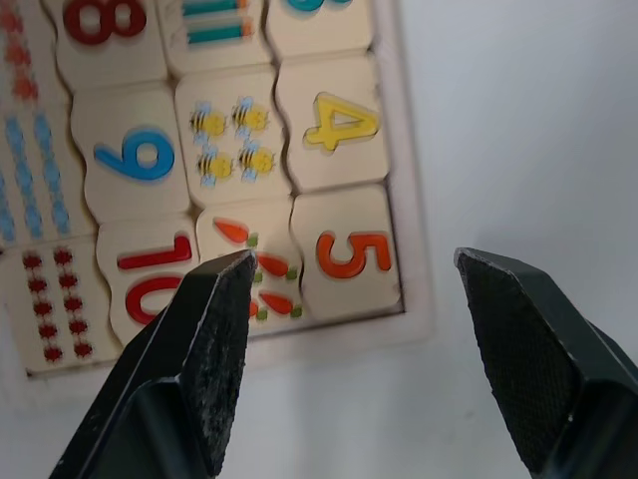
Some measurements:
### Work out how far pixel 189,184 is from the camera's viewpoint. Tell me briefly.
The distance from the camera to pixel 189,184 is 108 millimetres.

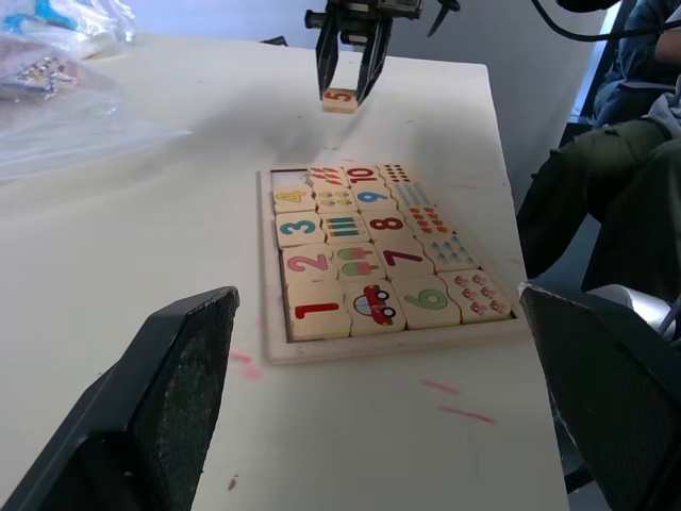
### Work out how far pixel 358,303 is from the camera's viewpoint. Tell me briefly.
The distance from the camera to pixel 358,303 is 210 millimetres.

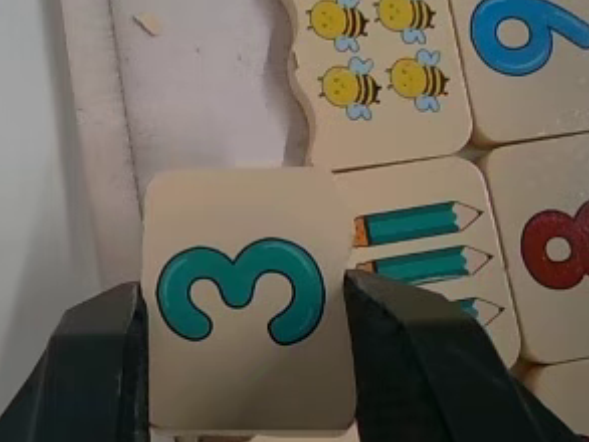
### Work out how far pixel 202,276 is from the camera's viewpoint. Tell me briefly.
The distance from the camera to pixel 202,276 is 98 millimetres.

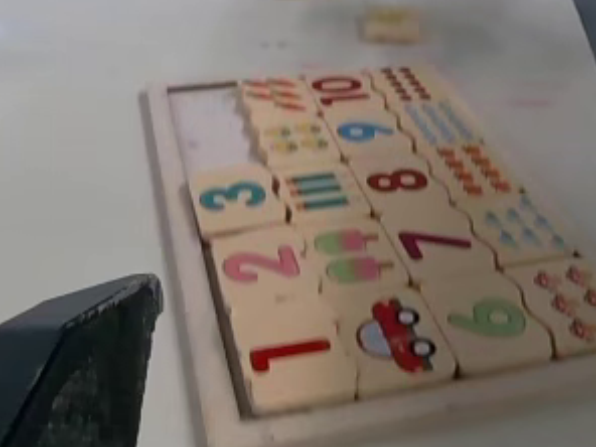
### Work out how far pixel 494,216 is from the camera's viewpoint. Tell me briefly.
The distance from the camera to pixel 494,216 is 262 millimetres.

